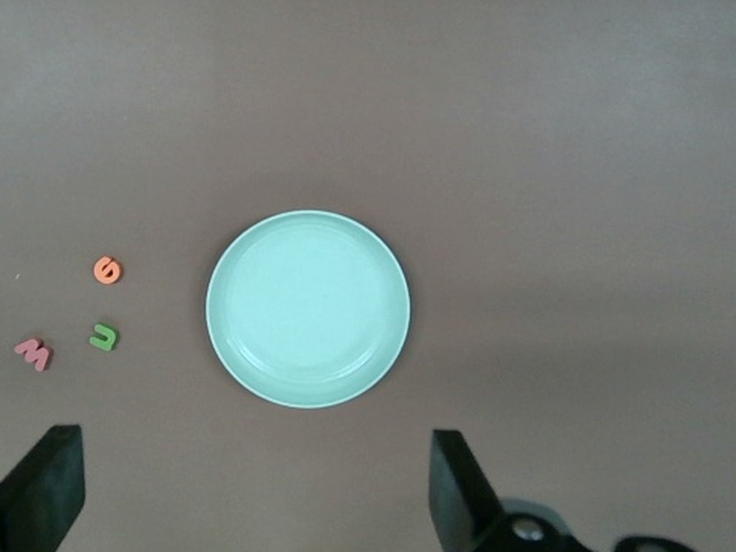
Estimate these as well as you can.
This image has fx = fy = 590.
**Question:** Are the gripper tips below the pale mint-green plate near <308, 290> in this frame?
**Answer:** Yes.

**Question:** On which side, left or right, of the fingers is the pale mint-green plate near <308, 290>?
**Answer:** Right, judging by the image.

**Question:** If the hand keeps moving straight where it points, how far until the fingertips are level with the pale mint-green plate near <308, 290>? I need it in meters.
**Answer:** Around 0.425 meters to go.

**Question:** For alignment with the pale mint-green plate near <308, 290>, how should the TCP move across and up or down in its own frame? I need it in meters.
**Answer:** Move 0.023 meters right and 0.052 meters down.

